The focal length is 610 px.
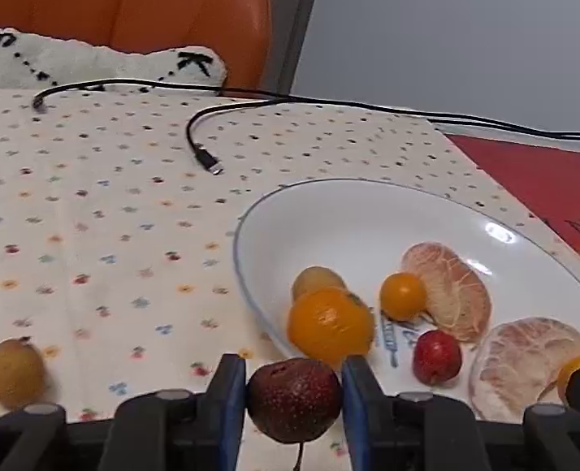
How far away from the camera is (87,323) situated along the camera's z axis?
0.261 m

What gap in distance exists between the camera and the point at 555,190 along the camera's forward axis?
0.577m

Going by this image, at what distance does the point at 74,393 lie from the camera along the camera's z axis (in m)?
0.225

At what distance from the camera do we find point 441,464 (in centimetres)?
8.1

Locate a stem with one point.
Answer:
(299, 458)

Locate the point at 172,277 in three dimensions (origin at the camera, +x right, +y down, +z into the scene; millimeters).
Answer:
(-60, 21, 307)

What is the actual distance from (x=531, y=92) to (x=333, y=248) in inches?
35.33

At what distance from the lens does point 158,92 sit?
1.746ft

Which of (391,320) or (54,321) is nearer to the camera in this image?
(54,321)

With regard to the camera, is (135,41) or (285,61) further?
(285,61)

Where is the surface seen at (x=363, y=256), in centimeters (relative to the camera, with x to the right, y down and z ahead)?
(4.2, 1.2, 34.7)

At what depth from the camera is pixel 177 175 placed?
15.86 inches

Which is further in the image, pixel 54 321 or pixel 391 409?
pixel 54 321

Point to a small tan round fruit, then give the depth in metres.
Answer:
(14, 373), 0.202 metres

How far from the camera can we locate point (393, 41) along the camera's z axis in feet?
4.706

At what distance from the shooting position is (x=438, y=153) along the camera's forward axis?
0.565 meters

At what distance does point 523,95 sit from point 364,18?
60.5cm

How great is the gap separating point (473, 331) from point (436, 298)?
0.029m

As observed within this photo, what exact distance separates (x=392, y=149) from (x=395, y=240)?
0.656 feet
